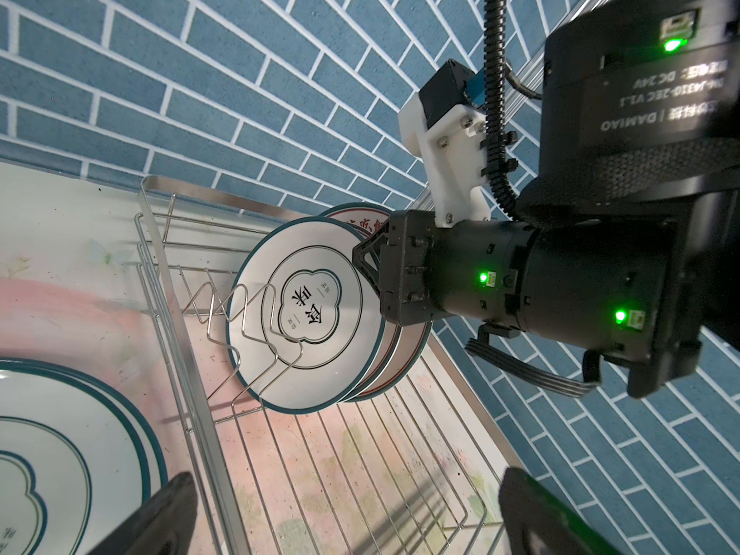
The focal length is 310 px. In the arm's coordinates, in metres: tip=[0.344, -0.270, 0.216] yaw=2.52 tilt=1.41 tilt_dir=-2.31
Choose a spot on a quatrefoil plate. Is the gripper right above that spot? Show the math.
Quatrefoil plate: pixel (11, 457)
Spot straight below the gripper: below the picture
Gap right in the picture ≈ -0.114 m
Gap up in the picture ≈ 0.054 m
Picture right, in the arm's axes = (cos(yaw), sin(yaw)) = (cos(2.52), sin(2.52)) = (-0.813, 0.582)
Picture up, in the arm's axes = (-sin(yaw), cos(yaw)) = (-0.582, -0.813)
Move = gap right × picture right + gap up × picture up = -0.114 × (-0.813, 0.582) + 0.054 × (-0.582, -0.813) = (0.061, -0.110) m
New position = tip + move = (0.344, -0.270) + (0.061, -0.110) = (0.405, -0.380) m
Length of the move = √(0.061² + (-0.110)²) = 0.126 m
Lined up (within 0.02 m)? 0.126 ≥ 0.02, so no
